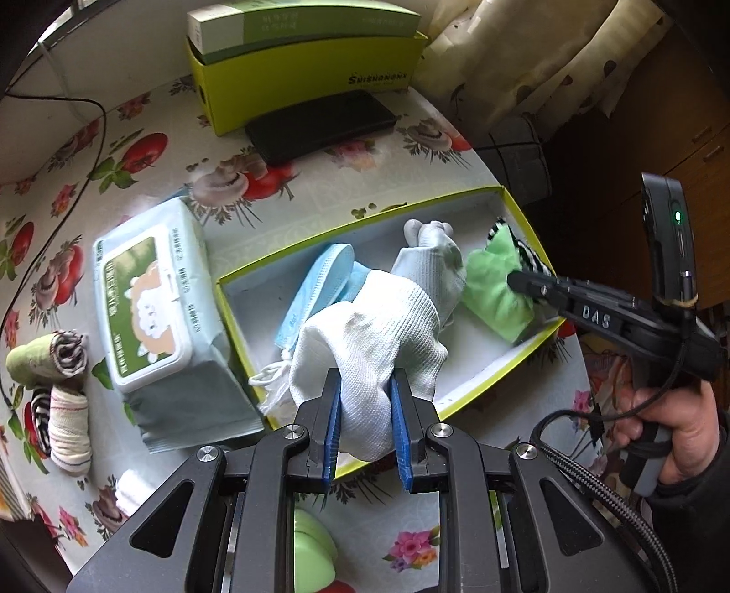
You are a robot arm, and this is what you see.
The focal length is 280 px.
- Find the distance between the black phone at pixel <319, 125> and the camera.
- Approx. 9.9 in.
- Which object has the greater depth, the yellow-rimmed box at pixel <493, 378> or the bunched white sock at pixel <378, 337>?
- The yellow-rimmed box.
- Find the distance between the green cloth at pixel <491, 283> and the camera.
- Approx. 8.7 in.
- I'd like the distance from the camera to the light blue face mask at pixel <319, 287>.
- Approx. 7.2 in.
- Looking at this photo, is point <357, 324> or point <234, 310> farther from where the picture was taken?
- Point <234, 310>.
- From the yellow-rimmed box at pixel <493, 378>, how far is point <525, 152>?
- Approx. 24.5 in.
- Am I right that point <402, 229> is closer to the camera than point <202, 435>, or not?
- No.
